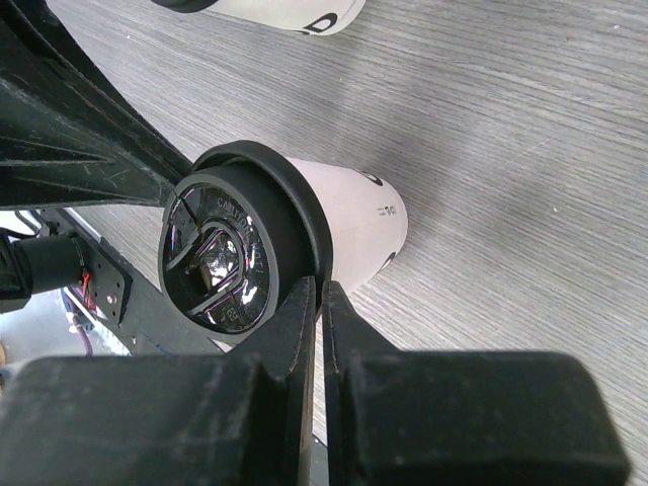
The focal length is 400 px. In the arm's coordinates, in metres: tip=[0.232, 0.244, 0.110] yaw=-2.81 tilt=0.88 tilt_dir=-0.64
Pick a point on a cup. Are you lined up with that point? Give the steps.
Cup: at (314, 17)
Where the gripper would land, going straight down: (368, 269)
Gap right in the image ~ -0.054 m
Gap up in the image ~ 0.126 m
Image right, in the arm's axes = (cos(yaw), sin(yaw)) = (cos(-2.81), sin(-2.81)) = (-0.946, -0.326)
Image up, in the arm's axes = (-sin(yaw), cos(yaw)) = (0.326, -0.946)
Move = gap right * image right + gap up * image up = -0.054 * (-0.946, -0.326) + 0.126 * (0.326, -0.946) = (0.092, -0.102) m
New position = tip + move = (0.232, 0.244) + (0.092, -0.102) = (0.324, 0.142) m
Length of the move = sqrt(0.092**2 + (-0.102)**2) = 0.137 m
Lined up (within 0.02 m)? 0.137 >= 0.02, so no
